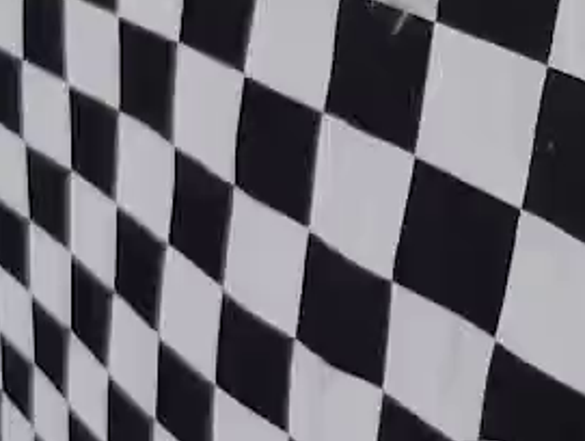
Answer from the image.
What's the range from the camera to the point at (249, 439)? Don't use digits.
twenty-two centimetres
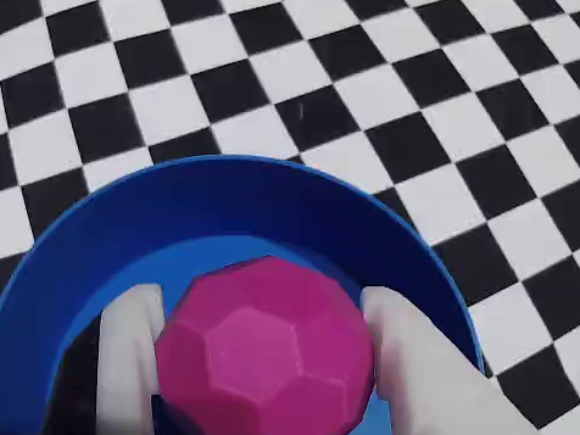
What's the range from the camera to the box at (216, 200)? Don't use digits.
sixteen centimetres
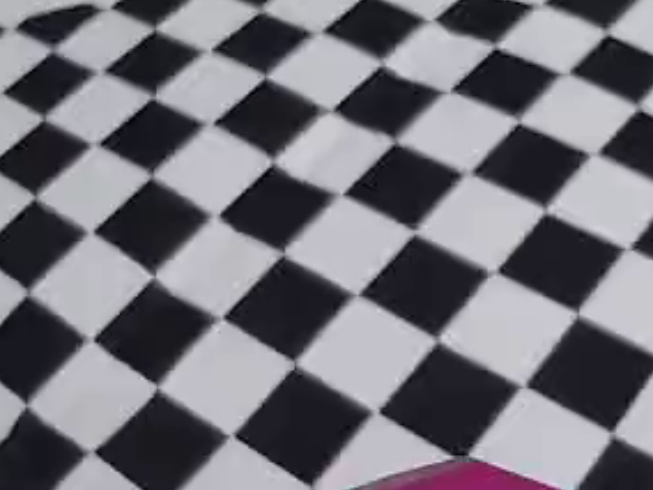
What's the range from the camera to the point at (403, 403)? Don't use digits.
twenty-four centimetres
